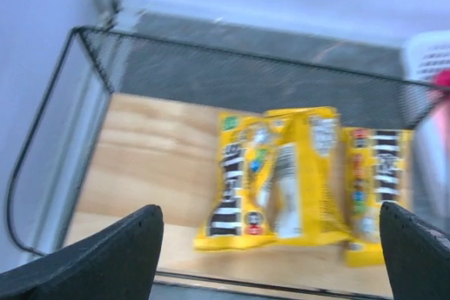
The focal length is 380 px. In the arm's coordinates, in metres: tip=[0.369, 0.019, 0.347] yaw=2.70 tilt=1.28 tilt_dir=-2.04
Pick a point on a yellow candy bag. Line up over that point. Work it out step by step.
Yellow candy bag: pixel (377, 147)
Spot straight below the gripper: (254, 266)
Gap right in the image ≈ 0.105 m
Gap up in the image ≈ 0.097 m
Image right, in the arm's axes = (cos(yaw), sin(yaw)) = (cos(2.70), sin(2.70)) = (-0.904, 0.427)
Image up, in the arm's axes = (-sin(yaw), cos(yaw)) = (-0.427, -0.904)
Move = gap right × image right + gap up × image up = 0.105 × (-0.904, 0.427) + 0.097 × (-0.427, -0.904) = (-0.136, -0.043) m
Goal = tip + move = (0.369, 0.019) + (-0.136, -0.043) = (0.233, -0.024) m
Distance to move = √((-0.136)² + (-0.043)²) = 0.143 m
Already lined up (within 0.02 m)? 0.143 ≥ 0.02, so no
